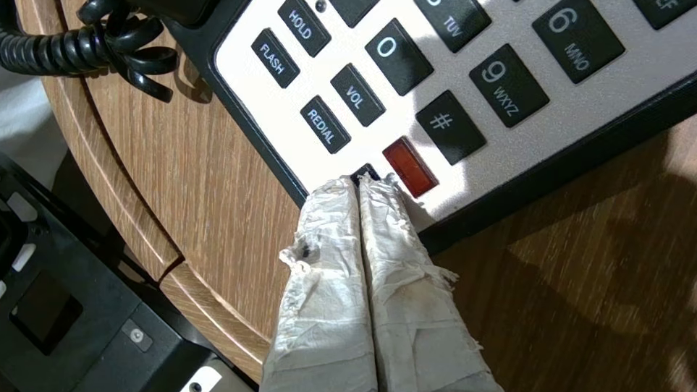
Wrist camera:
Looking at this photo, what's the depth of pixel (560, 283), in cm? ~14.8cm
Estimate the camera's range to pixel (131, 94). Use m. ~0.186m
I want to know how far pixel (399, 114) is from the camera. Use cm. ~11.5cm
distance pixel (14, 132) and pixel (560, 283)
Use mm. ~540mm
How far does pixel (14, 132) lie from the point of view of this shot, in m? ~0.472m
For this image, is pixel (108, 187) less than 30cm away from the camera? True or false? True
